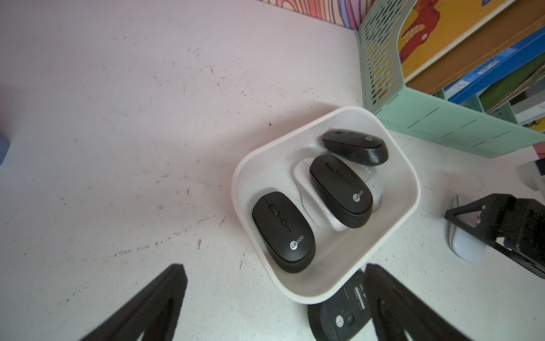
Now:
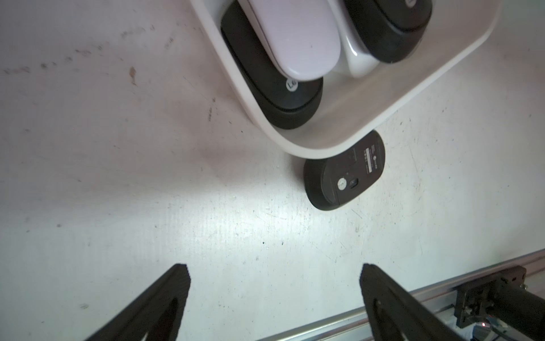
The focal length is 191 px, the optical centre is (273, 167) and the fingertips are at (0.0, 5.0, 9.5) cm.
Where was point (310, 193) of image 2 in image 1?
[314, 330]
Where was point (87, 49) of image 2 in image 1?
[179, 231]
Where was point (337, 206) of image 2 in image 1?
out of view
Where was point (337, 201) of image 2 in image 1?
[337, 339]
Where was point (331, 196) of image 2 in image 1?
[332, 334]
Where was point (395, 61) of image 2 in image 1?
[359, 226]
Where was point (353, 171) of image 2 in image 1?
[348, 309]
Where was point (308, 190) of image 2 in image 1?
[312, 328]
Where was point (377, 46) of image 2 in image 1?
[344, 220]
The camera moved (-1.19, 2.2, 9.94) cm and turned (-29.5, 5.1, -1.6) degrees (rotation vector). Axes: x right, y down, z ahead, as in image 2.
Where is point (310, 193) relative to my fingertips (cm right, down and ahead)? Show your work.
Match in image 1: (314, 330)
Lens distortion: small
Corrected for the turn = (314, 330) rotated by (29.5, -5.1, 1.6) degrees = (287, 204)
Disparity in x = 287 - 310 = -23 px
Pixels from centre = 287 - 273 = 14 px
Depth = (focal length * move right - pixels from centre * move ahead) / disparity = (191 * (-1.19) - 14 * 9.94) / (-23) = (-227.29 - 139.16) / (-23) = -366.45 / (-23) = 15.9 cm
Right of the camera ~ 3.1 cm
Down from the camera ~ 2.0 cm
Offset = (right, down, depth) - fingertips = (3.1, 2.0, 15.9) - (0.0, 5.0, 9.5) = (3.1, -3.0, 6.4) cm
Between the fingers? no
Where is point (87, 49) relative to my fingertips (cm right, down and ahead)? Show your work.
Match in image 1: (179, 231)
Lens distortion: small, but non-square pixels can throw off triangulation
Depth ~ 12.5 cm
Right of the camera ~ -12.2 cm
Down from the camera ~ -7.3 cm
Offset = (right, down, depth) - fingertips = (-12.2, -7.3, 12.5) - (0.0, 5.0, 9.5) = (-12.2, -12.3, 3.0) cm
Between the fingers? no
